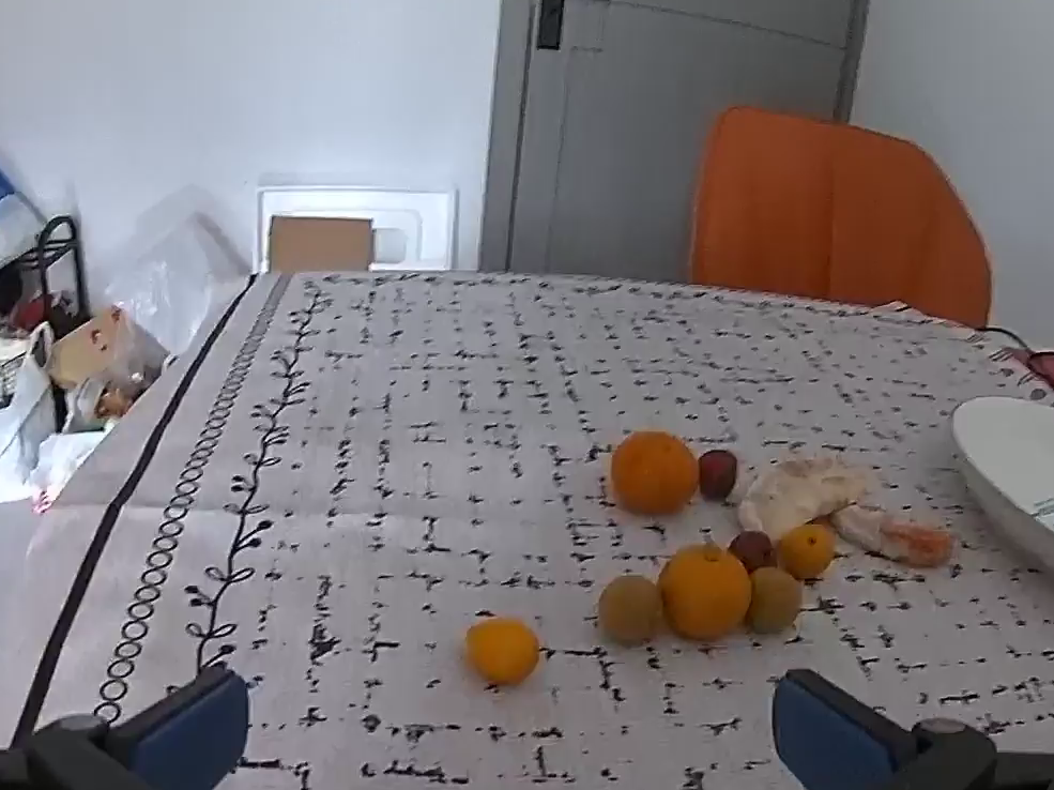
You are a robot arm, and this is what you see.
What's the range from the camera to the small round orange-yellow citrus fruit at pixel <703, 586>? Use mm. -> 308 mm
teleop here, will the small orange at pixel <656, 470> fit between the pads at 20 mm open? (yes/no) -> no
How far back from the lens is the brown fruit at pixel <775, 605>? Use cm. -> 32 cm
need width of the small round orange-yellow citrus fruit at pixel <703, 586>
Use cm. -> 4 cm
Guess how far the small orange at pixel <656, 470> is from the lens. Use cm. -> 38 cm
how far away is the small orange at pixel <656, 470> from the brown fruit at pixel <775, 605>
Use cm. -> 9 cm
